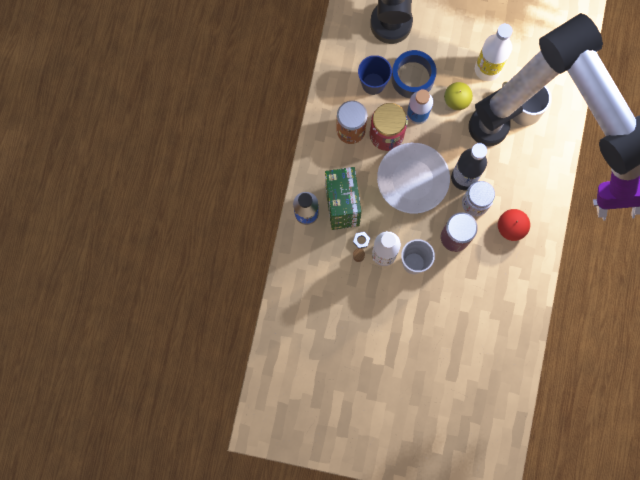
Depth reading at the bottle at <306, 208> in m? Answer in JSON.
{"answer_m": 2.12}
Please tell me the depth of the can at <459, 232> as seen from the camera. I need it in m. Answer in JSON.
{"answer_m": 2.10}
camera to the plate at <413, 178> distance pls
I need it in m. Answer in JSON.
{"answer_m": 2.24}
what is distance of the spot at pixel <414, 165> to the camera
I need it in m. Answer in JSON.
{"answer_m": 2.25}
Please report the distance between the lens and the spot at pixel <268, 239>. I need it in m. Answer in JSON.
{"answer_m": 3.08}
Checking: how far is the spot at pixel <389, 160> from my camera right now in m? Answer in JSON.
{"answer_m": 2.24}
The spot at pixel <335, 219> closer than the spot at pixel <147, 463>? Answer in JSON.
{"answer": true}
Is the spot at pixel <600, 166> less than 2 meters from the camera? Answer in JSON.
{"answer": false}
